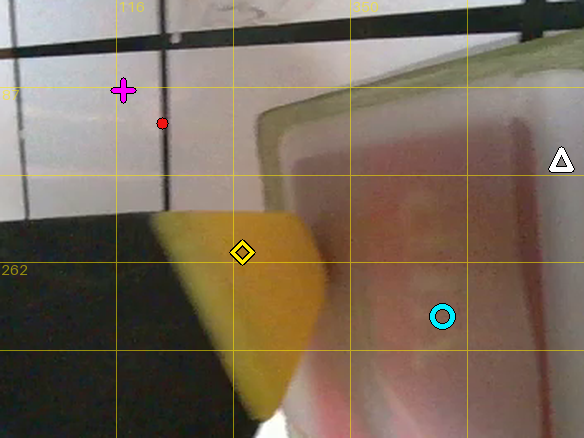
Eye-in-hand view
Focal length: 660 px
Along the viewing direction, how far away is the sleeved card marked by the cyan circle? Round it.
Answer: Judging by eye, the sleeved card marked by the cyan circle is 11 cm from the camera.
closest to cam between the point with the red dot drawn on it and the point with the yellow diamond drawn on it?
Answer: Between the point with the red dot drawn on it and the point with the yellow diamond drawn on it, the one closer to the camera is the point with the yellow diamond drawn on it.
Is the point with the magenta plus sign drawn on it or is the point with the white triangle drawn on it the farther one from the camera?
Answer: Between the point with the magenta plus sign drawn on it and the point with the white triangle drawn on it, the one lying at greater depth is the point with the magenta plus sign drawn on it.
